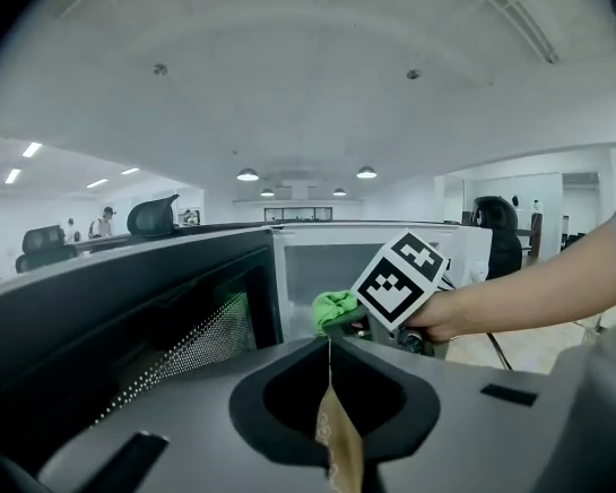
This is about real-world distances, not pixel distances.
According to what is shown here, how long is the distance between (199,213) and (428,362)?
5.516 m

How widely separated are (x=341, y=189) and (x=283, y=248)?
5.998m

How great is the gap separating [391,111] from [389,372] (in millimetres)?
3785

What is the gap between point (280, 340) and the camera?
257mm

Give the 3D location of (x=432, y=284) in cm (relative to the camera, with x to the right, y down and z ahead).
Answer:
(10.6, 3.3, 12.2)

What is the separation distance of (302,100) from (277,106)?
47.6 centimetres

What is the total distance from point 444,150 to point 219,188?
6324 millimetres

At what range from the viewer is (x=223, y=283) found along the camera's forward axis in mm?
133

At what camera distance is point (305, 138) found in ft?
11.689

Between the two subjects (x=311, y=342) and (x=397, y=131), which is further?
(x=397, y=131)

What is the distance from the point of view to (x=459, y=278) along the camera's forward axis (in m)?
0.256

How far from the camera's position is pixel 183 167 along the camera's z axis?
3259mm

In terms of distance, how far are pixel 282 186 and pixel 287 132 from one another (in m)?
2.486

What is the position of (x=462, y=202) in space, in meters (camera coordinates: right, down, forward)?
(4.035, -1.192, 3.395)

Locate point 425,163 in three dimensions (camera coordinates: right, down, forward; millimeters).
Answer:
(2875, -2113, 3440)

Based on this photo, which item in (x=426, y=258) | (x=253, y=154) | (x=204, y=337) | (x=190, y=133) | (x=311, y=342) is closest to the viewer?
(x=311, y=342)

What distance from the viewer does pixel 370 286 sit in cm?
16.0

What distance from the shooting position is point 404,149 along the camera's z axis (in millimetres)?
3389

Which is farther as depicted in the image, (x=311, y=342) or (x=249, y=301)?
(x=249, y=301)

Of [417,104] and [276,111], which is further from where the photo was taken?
[276,111]

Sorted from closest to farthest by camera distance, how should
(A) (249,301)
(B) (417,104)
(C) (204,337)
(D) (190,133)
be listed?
(C) (204,337) → (A) (249,301) → (B) (417,104) → (D) (190,133)

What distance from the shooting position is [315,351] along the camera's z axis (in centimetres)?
8.8

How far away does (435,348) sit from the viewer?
0.153m
